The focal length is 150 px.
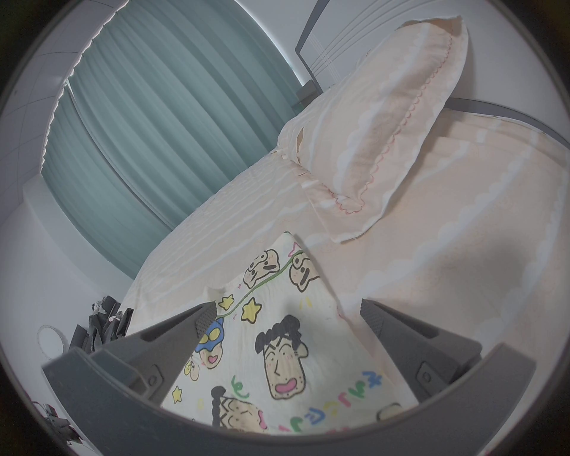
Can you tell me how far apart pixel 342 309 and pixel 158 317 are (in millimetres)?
383

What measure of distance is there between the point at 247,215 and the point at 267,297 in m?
0.221

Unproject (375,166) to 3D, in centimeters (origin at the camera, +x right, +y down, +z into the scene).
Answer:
(10.4, -7.0, 15.2)

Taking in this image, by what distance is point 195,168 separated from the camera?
3.720 feet

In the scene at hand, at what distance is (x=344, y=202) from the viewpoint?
175 mm

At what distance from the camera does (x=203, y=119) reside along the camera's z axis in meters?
0.946

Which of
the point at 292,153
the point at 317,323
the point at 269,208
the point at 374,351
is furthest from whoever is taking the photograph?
the point at 292,153

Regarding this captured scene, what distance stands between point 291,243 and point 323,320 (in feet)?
0.286

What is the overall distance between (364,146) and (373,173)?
0.106 feet

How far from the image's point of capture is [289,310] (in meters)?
0.120

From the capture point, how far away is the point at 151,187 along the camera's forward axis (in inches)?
44.71

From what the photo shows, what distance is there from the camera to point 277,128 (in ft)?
3.666

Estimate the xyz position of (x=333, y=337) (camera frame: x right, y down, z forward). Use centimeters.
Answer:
(3.3, 7.4, 8.9)

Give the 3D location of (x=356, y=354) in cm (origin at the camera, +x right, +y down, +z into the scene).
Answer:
(4.6, 8.1, 7.6)

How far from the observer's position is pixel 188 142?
3.334 ft

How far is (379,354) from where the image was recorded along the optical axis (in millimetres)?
69

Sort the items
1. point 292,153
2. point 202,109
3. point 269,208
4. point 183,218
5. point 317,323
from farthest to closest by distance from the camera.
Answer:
point 183,218 → point 202,109 → point 292,153 → point 269,208 → point 317,323

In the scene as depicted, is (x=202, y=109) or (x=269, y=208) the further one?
(x=202, y=109)

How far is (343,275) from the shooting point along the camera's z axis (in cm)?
12.3

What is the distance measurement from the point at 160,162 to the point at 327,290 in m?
1.578

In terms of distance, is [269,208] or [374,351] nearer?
[374,351]

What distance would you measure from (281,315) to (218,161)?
131.8 cm
